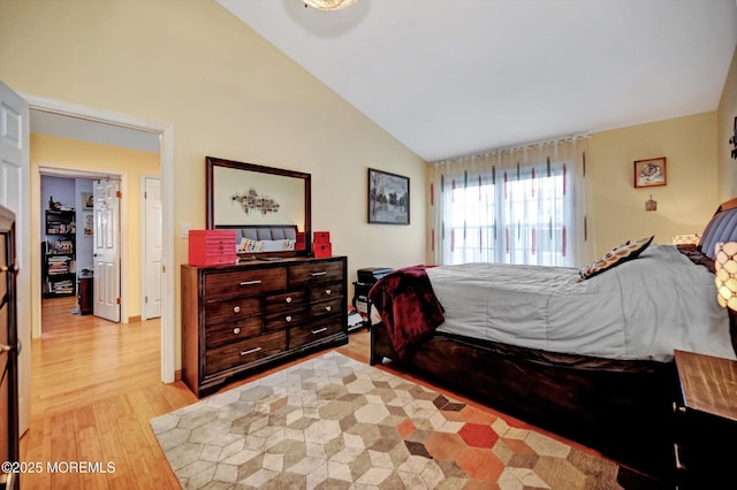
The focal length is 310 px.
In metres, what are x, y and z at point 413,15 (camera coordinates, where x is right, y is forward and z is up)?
(0.39, 2.67, 1.97)

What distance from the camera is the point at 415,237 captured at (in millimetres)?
5188

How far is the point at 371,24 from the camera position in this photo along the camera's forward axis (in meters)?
2.83

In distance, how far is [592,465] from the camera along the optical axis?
153 centimetres

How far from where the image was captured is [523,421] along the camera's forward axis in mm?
1912

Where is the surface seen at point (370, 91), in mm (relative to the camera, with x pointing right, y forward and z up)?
(21, 3770, 1858)

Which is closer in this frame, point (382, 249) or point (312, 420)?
point (312, 420)

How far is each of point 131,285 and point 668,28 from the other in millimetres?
6257

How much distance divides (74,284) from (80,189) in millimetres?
1975

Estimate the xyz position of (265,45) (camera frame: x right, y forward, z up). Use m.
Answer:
(-1.06, 3.20, 2.05)

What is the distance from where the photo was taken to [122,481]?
4.89 ft

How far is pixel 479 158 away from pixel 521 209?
1020 mm

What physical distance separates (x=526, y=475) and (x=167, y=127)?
3.31 meters

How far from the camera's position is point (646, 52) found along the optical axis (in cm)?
260

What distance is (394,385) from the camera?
7.74 feet

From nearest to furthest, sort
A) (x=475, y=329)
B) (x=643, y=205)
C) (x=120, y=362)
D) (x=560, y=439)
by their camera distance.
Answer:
(x=560, y=439) < (x=475, y=329) < (x=120, y=362) < (x=643, y=205)

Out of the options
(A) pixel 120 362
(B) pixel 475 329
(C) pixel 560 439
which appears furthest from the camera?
(A) pixel 120 362

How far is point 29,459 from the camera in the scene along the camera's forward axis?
1.63m

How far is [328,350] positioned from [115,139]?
3849 millimetres

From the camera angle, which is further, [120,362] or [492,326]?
[120,362]

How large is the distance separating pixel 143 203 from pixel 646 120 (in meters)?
6.38

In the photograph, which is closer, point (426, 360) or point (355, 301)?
point (426, 360)

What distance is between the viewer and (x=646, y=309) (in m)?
1.54
